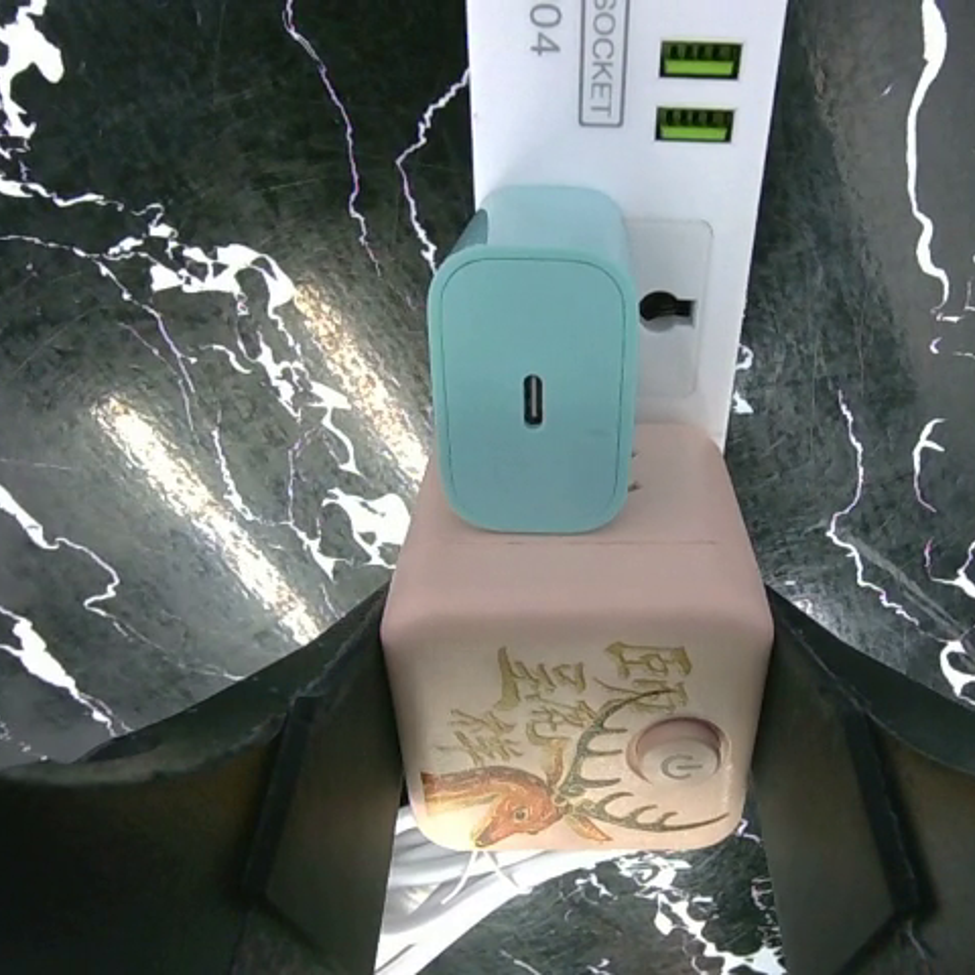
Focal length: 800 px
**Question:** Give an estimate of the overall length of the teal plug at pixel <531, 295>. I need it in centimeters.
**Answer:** 5.4 centimeters

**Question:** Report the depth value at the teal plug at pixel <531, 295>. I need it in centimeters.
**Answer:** 10.2 centimeters

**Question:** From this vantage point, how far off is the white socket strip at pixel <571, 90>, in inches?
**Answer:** 4.9 inches

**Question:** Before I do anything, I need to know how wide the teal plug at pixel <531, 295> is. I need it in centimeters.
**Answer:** 2.8 centimeters

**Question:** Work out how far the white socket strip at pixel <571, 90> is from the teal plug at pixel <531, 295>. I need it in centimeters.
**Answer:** 4.4 centimeters

